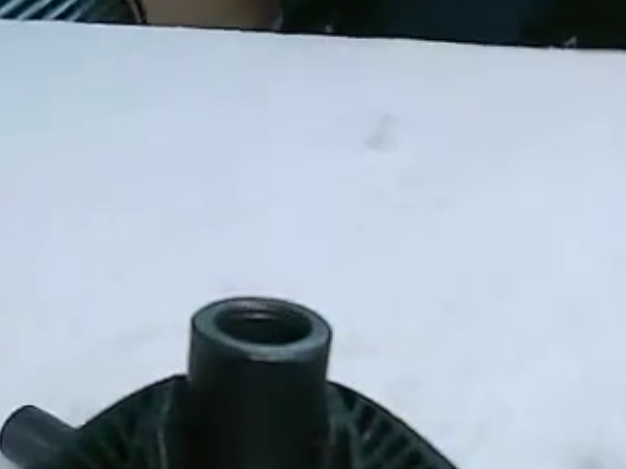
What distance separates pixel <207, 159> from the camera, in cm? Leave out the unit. 37.2
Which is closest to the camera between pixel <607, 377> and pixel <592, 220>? pixel <607, 377>
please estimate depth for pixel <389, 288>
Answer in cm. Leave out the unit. 29.2
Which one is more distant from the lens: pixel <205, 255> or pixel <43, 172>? pixel <43, 172>
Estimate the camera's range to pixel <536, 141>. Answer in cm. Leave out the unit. 34.9
